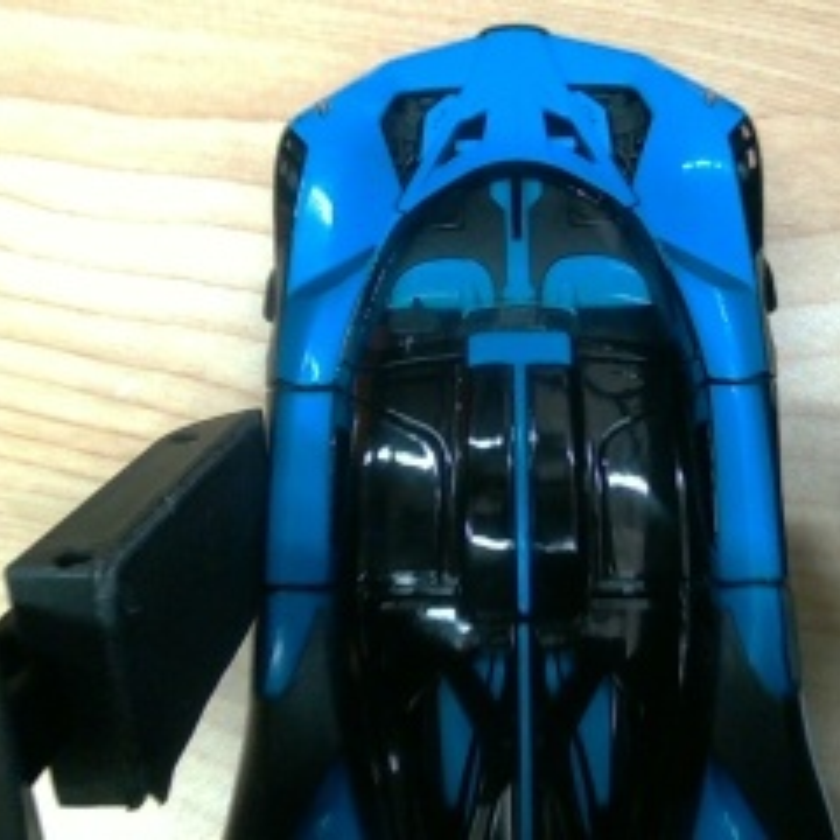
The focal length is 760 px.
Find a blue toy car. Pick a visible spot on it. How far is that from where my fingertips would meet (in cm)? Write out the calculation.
Where the fingertips would meet: at (555, 477), depth ≈ 11.2 cm
Blue toy car: at (526, 642), depth ≈ 7.8 cm
Ahead = object depth − fingertip depth = 7.8 − 11.2 = -3.4 cm
Right of the fingertips ≈ -0.6 cm
Down from the fingertips ≈ 1.4 cm
Straight-line distance = √(ahead² + right² + down²) = √((-3.4)² + (-0.6)² + 1.4²) = 3.7 cm
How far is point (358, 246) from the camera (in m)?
0.09
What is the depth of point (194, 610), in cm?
7.2
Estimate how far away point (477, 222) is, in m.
0.09
